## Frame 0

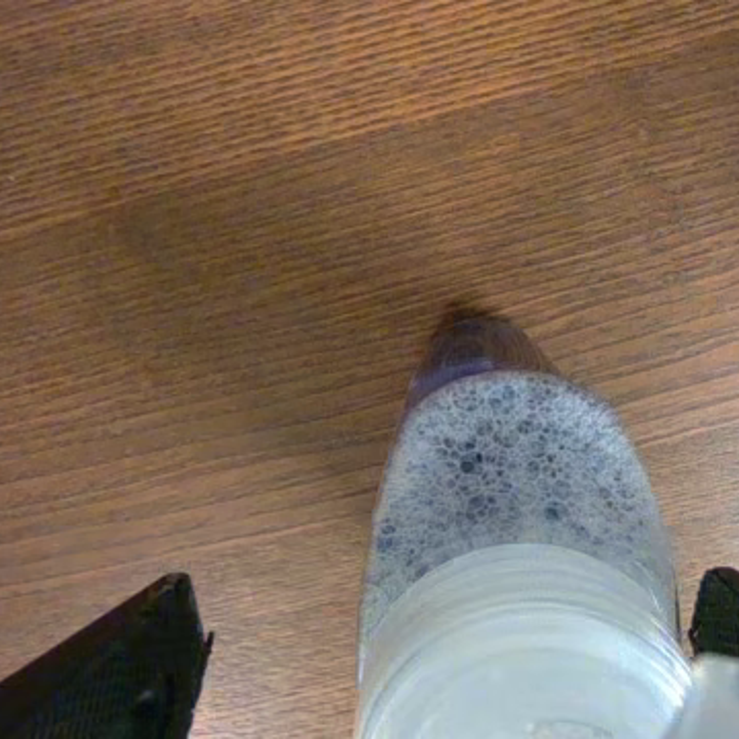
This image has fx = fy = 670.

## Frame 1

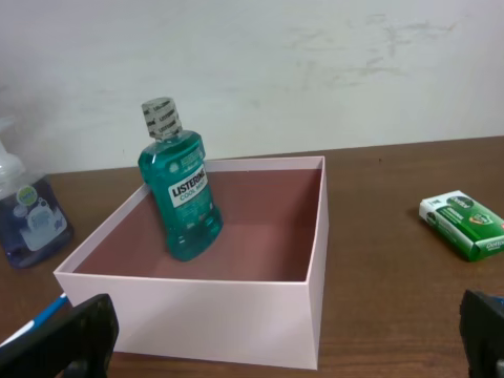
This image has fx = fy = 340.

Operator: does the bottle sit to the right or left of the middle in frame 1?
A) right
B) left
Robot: B
